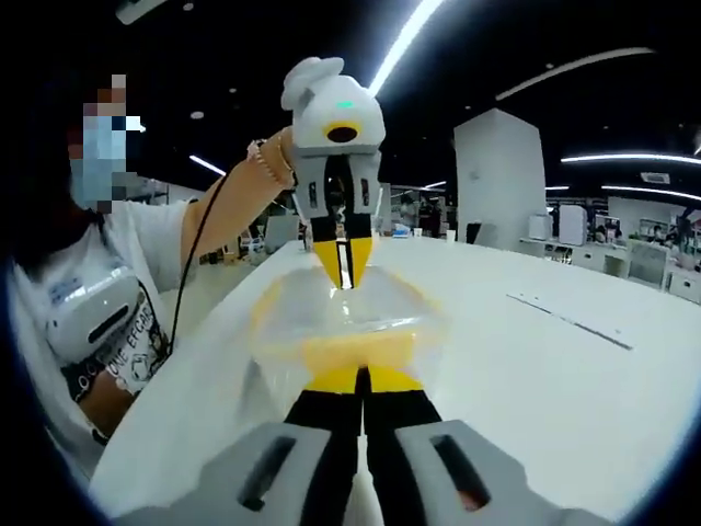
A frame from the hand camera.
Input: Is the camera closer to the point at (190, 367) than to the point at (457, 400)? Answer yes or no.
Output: no
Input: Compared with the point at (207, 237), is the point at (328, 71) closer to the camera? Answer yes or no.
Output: yes
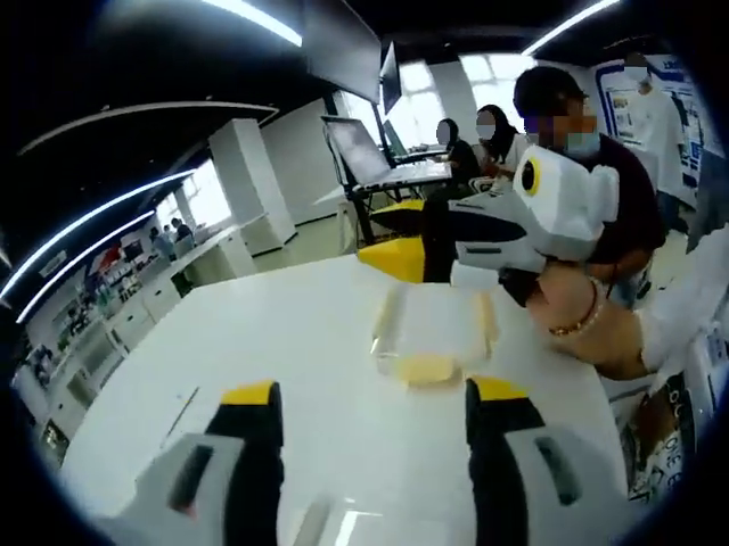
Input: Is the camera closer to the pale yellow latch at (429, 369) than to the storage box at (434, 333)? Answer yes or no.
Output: yes
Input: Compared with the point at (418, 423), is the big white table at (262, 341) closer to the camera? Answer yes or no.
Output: no
